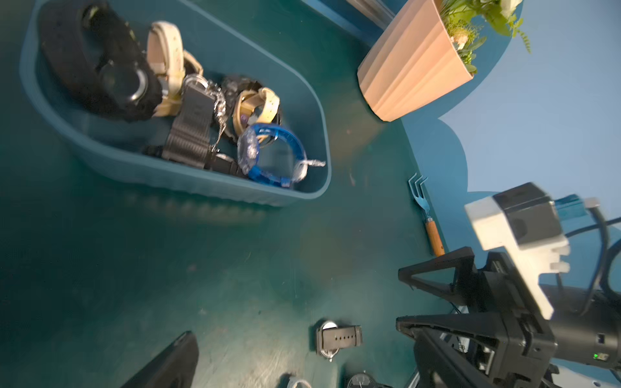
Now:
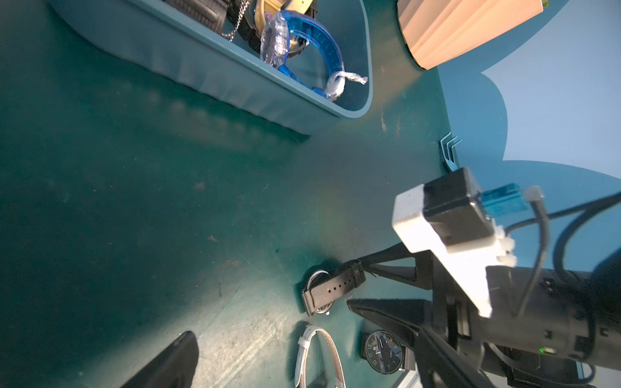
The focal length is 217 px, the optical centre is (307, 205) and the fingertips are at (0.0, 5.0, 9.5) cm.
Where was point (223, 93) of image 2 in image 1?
[209, 193]
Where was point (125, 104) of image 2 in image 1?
[131, 213]
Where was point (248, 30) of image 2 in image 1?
[228, 137]
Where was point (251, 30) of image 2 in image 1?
[229, 137]
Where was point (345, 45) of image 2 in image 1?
[307, 133]
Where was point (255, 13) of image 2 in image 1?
[232, 118]
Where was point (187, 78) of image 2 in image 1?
[179, 188]
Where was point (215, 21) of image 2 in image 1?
[200, 154]
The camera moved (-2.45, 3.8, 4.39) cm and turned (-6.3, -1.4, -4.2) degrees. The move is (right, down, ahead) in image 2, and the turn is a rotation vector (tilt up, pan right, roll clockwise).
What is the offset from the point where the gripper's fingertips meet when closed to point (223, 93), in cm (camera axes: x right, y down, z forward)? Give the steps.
Same point in image 1: (209, 193)
Lens distortion: small, but non-square pixels can throw off triangulation
Estimated depth ≈ 16.6 cm
Right of the camera ≈ -6.4 cm
Down from the camera ≈ -8.1 cm
From the fingertips = (right, down, depth) - fingertips = (-6.4, -8.1, 16.6) - (0.0, 5.0, 9.5) = (-6.4, -13.1, 7.1) cm
Is that point where the fingertips would close? no
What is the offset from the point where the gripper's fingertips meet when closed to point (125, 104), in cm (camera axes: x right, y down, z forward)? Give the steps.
Same point in image 1: (131, 213)
Lens distortion: small, but non-square pixels can throw off triangulation
Estimated depth ≈ 14.2 cm
Right of the camera ≈ -11.9 cm
Down from the camera ≈ -6.3 cm
From the fingertips = (right, down, depth) - fingertips = (-11.9, -6.3, 14.2) - (0.0, 5.0, 9.5) = (-11.9, -11.3, 4.7) cm
Is that point where the fingertips would close? no
